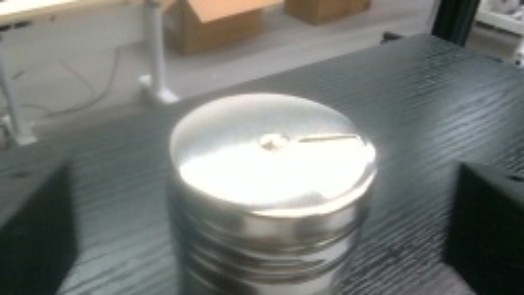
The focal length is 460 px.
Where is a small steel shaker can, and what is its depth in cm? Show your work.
Position in the image: (271, 155)
Edge pixels: (177, 255), (348, 255)
Size in the image = 348 - 177 = 171 px
Real size ~ 3.3 cm
Depth = focal length * real size / size in the image = 460 * 3.3 / 171 = 8.9 cm
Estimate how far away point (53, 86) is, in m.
2.015
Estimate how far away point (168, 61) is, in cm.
222.4
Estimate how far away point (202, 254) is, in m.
0.084
